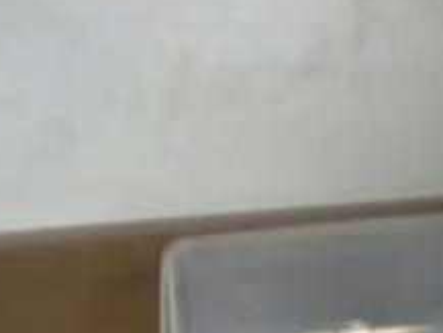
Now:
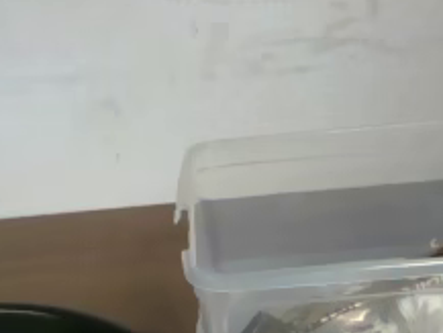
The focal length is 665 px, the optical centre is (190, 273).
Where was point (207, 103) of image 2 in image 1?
[172, 129]
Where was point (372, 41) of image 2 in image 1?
[356, 71]
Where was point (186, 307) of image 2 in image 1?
out of view
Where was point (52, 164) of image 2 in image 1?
out of view
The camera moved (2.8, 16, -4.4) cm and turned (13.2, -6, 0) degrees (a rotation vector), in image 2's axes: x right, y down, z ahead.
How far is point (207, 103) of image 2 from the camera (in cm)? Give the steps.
Same point in image 1: (172, 129)
Lens distortion: small
Corrected for the turn = (172, 129) rotated by (-13.2, 6, 0) degrees = (242, 284)
Disparity in y = 284 − 103 = 181 px
Pixels from centre = 284 − 273 = 11 px
Depth = (focal length × move down − pixels from centre × move ahead) ÷ disparity = (665 × 16 − 11 × (-4.4)) ÷ 181 = (10640 − (-48.4)) ÷ 181 = 10688.4 ÷ 181 = 59.1 cm
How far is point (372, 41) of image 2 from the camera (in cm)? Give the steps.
Same point in image 1: (356, 71)
Lens distortion: small
Corrected for the turn = (356, 71) rotated by (-13.2, 6, 0) degrees = (424, 226)
Disparity in y = 226 − 41 = 185 px
Pixels from centre = 226 − 273 = -47 px
Depth = (focal length × move down − pixels from centre × move ahead) ÷ disparity = (665 × 16 − (-47) × (-4.4)) ÷ 185 = (10640 − 206.8) ÷ 185 = 10433.2 ÷ 185 = 56.4 cm
